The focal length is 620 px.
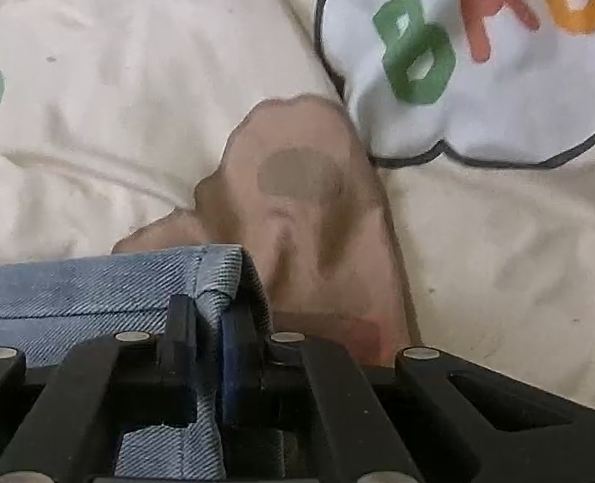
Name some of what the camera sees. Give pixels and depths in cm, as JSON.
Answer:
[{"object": "bed", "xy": [135, 30], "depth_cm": 27.9}]

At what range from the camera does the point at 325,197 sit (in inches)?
9.30

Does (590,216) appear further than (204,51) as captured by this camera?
No

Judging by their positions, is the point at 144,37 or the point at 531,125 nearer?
the point at 531,125

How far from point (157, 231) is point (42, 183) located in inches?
2.82

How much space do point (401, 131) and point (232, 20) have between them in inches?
3.50

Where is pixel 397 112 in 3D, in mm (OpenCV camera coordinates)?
(40, -50, 238)

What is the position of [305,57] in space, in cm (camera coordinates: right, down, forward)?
(0.4, -7.4, 24.2)

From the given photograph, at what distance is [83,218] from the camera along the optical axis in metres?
0.269

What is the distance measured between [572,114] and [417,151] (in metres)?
0.063

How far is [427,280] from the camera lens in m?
0.229

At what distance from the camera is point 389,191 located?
0.239 metres

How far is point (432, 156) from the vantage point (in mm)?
238

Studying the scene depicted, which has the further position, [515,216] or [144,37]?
[144,37]

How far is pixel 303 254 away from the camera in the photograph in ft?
0.779

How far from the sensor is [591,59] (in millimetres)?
211

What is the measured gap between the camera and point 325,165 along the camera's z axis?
0.777 ft

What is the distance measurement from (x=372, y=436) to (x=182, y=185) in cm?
20.2
